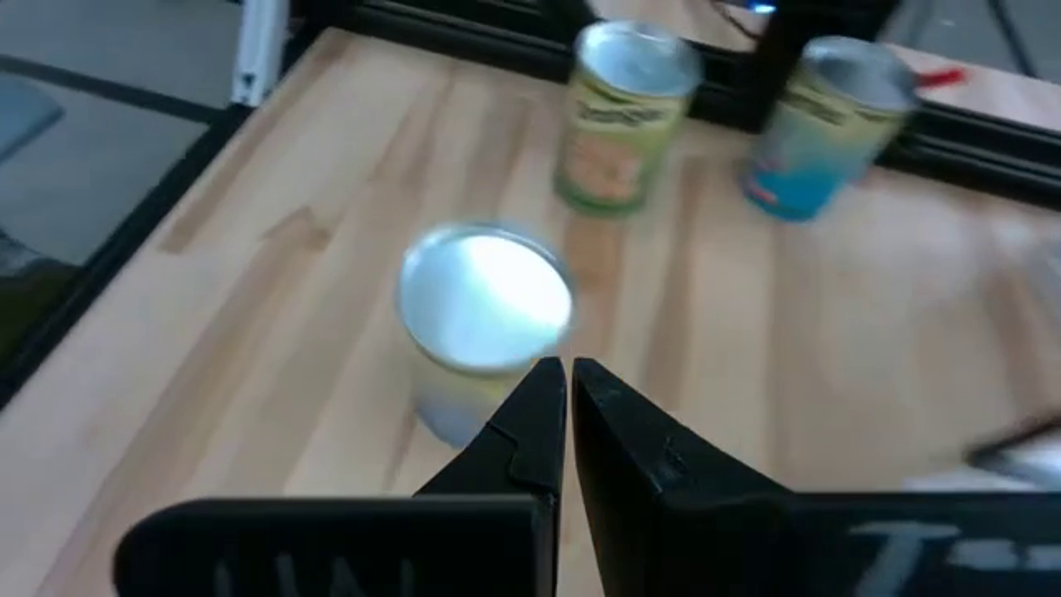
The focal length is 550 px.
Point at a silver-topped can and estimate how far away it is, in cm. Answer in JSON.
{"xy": [483, 307], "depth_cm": 19.6}
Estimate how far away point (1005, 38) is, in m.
2.100
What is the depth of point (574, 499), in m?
0.260
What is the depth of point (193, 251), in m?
0.310
